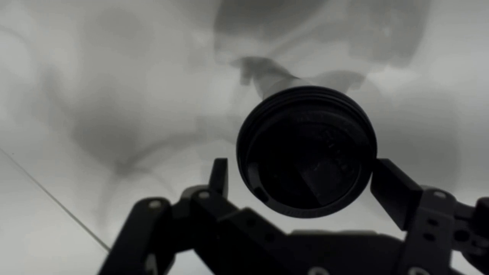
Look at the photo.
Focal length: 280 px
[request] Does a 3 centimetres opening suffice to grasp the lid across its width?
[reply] No.
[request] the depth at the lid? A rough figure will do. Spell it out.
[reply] Fifteen centimetres.
